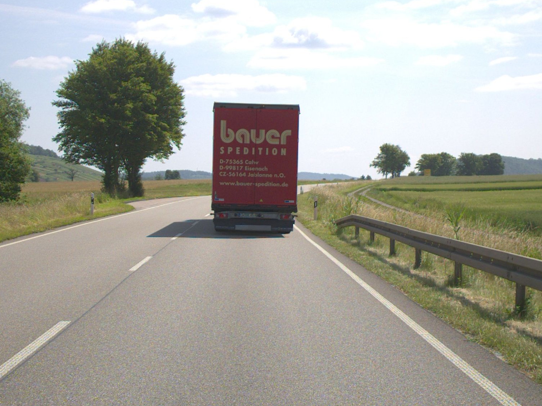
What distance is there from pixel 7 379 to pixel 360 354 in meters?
3.27

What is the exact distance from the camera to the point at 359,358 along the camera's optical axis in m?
11.1

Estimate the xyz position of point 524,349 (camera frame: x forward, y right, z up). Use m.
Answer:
(11.28, 2.31, -1.33)

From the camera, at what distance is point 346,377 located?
9924 mm

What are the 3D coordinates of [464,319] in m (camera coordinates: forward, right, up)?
(13.80, 2.17, -1.30)

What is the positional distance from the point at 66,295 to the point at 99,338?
463 centimetres

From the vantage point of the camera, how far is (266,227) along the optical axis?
3590cm

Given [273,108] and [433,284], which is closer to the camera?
[433,284]

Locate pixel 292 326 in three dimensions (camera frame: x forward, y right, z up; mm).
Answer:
(13239, 232, -1327)

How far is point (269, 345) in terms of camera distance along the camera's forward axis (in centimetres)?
1166

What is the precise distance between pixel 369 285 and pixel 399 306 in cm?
329

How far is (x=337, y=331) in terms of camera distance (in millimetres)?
12886

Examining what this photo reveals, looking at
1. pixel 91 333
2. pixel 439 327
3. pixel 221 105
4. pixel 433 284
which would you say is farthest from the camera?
pixel 221 105

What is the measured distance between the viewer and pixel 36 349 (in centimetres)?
1120

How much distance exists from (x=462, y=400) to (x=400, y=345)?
2.93m

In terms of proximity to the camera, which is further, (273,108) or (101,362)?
(273,108)

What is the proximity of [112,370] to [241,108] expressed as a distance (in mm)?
25962

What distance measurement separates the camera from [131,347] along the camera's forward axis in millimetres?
11427

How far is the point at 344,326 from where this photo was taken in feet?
43.6

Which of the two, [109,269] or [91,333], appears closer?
[91,333]

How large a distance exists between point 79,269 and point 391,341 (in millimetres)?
10073

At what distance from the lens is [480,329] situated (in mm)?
12998

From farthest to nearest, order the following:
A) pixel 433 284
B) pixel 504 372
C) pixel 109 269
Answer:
pixel 109 269 > pixel 433 284 > pixel 504 372
